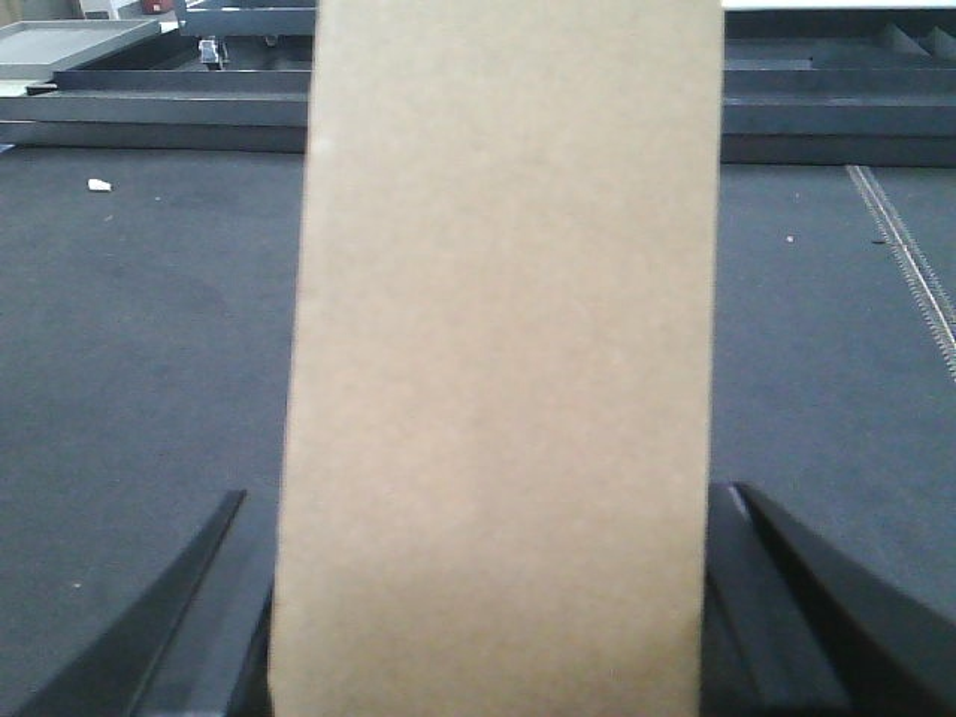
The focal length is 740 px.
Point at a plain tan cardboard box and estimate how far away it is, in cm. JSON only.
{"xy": [501, 342], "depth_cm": 8.8}
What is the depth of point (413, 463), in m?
0.09
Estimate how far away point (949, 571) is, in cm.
46.0
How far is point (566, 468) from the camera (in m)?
0.09
